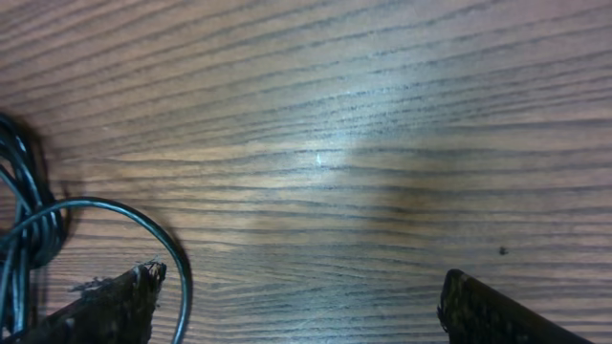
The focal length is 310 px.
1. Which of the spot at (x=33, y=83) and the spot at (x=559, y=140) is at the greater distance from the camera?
the spot at (x=33, y=83)
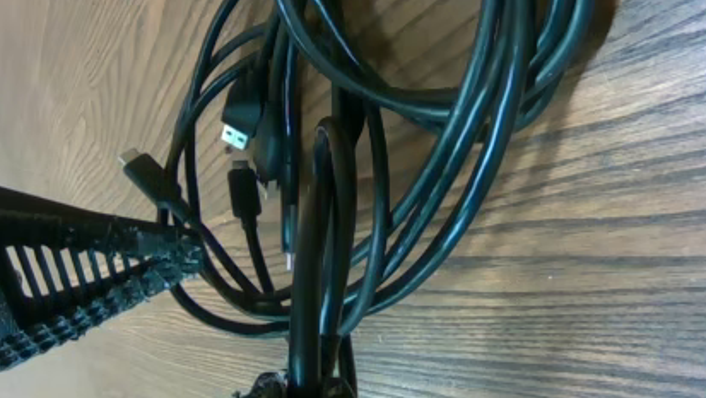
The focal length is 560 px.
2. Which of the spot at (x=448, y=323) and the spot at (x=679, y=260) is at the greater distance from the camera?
the spot at (x=448, y=323)
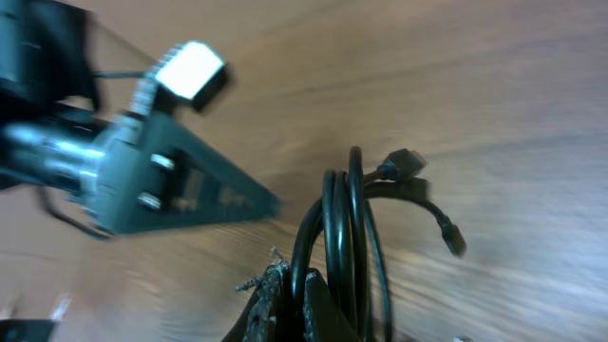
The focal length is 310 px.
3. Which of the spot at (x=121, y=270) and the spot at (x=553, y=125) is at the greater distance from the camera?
the spot at (x=121, y=270)
